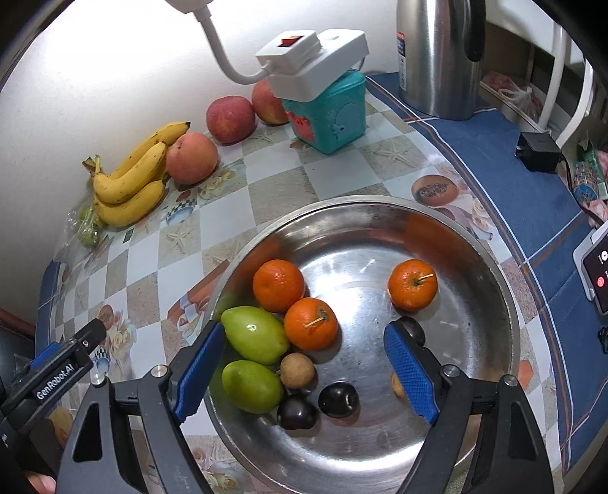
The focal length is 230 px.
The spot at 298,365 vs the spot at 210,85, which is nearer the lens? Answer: spot at 298,365
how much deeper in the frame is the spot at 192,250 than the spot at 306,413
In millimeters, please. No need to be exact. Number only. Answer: 103
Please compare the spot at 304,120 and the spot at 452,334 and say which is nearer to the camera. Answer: spot at 452,334
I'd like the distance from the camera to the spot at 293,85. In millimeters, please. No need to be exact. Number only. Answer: 153
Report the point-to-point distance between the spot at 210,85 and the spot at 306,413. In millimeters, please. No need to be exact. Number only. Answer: 446
